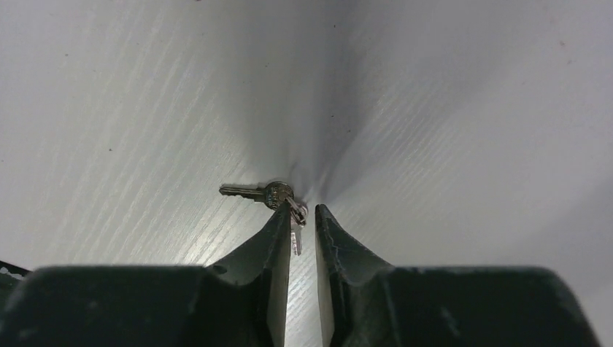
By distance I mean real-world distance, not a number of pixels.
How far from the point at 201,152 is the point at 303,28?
0.068 meters

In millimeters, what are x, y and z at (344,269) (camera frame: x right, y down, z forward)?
(9, 23, 74)

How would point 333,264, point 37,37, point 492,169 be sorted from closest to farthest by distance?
1. point 333,264
2. point 37,37
3. point 492,169

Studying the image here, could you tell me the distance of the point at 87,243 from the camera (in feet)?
0.535

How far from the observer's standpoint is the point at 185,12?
0.370ft

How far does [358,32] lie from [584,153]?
0.123 metres

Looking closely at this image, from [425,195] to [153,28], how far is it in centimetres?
13.8

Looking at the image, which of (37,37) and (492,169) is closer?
(37,37)

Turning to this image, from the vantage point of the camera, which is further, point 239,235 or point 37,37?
point 239,235

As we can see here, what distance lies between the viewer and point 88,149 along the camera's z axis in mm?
137

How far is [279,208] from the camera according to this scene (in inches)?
5.29

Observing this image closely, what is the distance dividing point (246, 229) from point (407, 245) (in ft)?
0.285

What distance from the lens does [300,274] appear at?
17.8 centimetres

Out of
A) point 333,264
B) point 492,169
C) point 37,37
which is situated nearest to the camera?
point 333,264

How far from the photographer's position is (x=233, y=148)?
0.139m

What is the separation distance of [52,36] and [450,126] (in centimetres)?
16.1

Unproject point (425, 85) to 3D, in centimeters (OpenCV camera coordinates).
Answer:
(4.8, -3.6, 12.9)

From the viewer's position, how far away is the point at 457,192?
0.155 metres

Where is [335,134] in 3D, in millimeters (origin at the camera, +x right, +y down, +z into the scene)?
(13, -17, 138)

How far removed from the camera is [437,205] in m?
0.158

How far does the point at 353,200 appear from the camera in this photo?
0.155m

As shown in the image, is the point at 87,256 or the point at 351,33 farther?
the point at 87,256

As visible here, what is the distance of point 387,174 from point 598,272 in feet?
0.503
